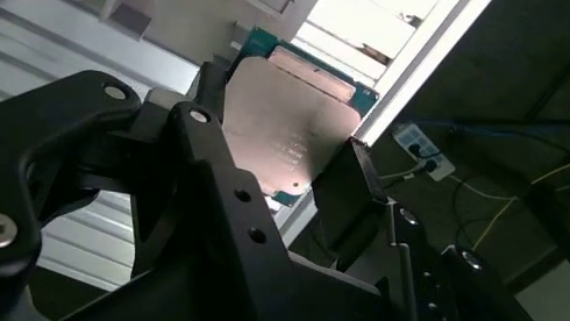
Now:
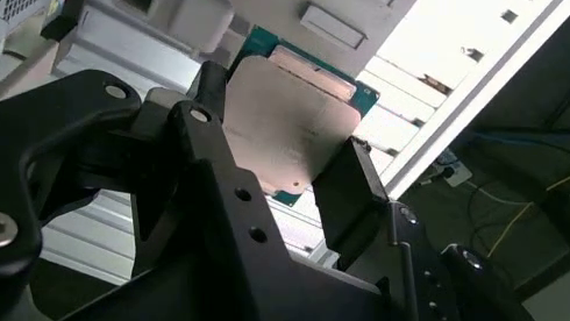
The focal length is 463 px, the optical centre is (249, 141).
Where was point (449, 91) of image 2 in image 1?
[389, 61]
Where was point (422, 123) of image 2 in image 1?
hidden
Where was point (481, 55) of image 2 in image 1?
[420, 21]
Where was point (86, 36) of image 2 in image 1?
[4, 5]
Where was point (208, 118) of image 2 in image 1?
on the gripper
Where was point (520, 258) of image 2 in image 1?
[506, 254]
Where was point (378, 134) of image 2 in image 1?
hidden
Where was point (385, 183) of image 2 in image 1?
hidden
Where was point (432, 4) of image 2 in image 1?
out of view
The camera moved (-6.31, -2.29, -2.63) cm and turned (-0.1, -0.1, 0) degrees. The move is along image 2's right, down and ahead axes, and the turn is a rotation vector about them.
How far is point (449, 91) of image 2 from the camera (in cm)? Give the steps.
Same point in image 1: (389, 61)
Lens distortion: small
With the camera's turn undone = (389, 61) rotated by (0.1, 0.1, 0) degrees = (390, 60)
Parallax in x = 390 - 449 = -59 px
Pixels from centre = 390 - 249 = 141 px
Depth = (focal length × move right - pixels from centre × move ahead) / parallax = (463 × (-6.31) - 141 × (-2.63)) / (-59) = (-2921.53 - (-370.83)) / (-59) = -2550.7 / (-59) = 43.2 cm
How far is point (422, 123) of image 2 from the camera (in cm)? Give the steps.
Same point in image 1: hidden, so can't triangulate
Depth by eye ≈ 44.5 cm
